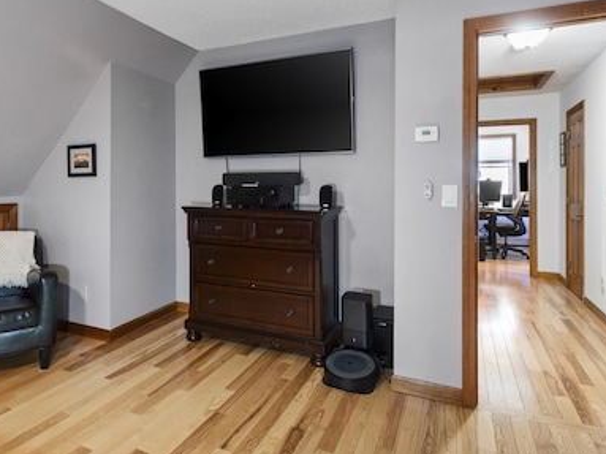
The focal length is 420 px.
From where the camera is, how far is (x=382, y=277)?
320 centimetres

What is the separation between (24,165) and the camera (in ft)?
10.2

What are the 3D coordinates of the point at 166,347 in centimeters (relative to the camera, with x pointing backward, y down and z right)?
(-304, 87, -101)

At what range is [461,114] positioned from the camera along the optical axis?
7.45 ft

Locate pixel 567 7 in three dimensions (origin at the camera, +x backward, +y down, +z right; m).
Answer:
(-2.07, -1.07, 1.26)

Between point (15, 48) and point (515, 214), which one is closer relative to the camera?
point (15, 48)

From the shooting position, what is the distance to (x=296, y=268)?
112 inches

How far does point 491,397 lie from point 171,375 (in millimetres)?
1876

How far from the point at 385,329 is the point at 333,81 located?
1752 millimetres

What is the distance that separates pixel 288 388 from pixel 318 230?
0.98 metres

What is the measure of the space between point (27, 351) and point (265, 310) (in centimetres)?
161

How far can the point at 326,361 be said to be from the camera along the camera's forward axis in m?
2.70

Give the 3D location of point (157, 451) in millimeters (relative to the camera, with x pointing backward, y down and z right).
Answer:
(-1904, 1007, -669)

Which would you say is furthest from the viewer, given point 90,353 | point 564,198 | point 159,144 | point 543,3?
point 564,198

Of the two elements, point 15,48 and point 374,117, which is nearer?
point 15,48

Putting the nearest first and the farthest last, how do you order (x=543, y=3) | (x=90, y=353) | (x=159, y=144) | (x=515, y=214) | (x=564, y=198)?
(x=543, y=3) → (x=90, y=353) → (x=159, y=144) → (x=564, y=198) → (x=515, y=214)

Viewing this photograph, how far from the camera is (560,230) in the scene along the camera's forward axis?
5.37 metres

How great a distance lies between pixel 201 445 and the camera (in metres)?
1.97

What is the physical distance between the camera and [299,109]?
3.13 meters

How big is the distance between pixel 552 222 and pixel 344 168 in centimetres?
352

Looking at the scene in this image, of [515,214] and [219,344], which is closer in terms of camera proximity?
[219,344]

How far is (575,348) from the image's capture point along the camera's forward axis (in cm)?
331

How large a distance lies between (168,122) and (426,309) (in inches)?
104
